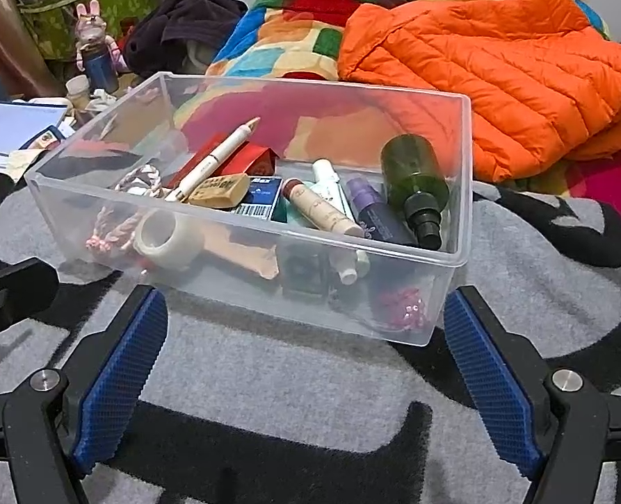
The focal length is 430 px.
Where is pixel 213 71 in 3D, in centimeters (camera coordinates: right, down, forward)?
(-20.3, -36.9, 81.7)

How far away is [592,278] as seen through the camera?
226 mm

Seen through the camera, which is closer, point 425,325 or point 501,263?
point 425,325

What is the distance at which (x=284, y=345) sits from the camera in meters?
0.228

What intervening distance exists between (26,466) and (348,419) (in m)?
0.162

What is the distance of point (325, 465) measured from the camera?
17.9cm

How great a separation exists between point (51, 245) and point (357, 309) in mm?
235

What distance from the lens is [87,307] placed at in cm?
24.9

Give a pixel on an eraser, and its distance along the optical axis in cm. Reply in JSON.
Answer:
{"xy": [220, 189], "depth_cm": 26.8}

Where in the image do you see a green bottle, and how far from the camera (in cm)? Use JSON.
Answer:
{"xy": [412, 170], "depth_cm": 26.5}

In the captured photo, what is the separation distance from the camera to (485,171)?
438 millimetres

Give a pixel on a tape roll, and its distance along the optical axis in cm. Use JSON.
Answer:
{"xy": [167, 240], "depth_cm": 22.2}

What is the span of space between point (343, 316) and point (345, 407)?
0.155 ft

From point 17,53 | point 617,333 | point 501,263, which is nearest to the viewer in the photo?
point 617,333

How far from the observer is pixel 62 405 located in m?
0.069

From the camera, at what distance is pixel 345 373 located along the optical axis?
0.213 metres

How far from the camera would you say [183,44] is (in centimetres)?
93.5

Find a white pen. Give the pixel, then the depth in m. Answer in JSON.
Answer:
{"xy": [216, 155], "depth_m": 0.301}

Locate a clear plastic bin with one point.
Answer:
(457, 166)

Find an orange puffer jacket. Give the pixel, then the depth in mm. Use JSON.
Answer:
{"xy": [506, 63], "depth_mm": 471}

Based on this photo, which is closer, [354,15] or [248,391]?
[248,391]

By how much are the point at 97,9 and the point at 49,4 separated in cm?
68.4

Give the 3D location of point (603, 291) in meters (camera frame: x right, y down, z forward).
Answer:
(0.180, 0.032, 0.220)
